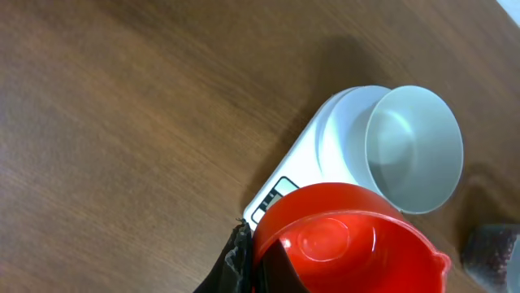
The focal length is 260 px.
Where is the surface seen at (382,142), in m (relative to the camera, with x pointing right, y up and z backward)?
(0.133, 0.005, -0.288)

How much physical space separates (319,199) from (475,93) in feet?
1.512

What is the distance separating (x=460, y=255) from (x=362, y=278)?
14.73 inches

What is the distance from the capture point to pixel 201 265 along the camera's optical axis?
0.854 ft

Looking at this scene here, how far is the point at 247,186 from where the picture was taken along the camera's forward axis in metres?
0.280

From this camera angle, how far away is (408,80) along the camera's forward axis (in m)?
0.363

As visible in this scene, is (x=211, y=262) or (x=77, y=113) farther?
(x=211, y=262)

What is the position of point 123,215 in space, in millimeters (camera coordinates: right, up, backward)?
(-126, -63, -242)

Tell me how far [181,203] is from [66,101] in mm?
138

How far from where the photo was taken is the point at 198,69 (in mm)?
273

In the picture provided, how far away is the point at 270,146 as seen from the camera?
0.291m

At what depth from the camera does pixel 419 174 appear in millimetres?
285

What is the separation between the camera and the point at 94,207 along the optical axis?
23.5cm

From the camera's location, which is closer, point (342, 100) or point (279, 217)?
point (279, 217)

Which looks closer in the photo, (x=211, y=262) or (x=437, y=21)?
(x=211, y=262)

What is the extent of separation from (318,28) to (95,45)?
0.243 meters

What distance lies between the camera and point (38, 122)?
0.226m

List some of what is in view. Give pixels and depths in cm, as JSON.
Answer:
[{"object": "red scoop", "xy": [341, 236], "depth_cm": 10.1}]
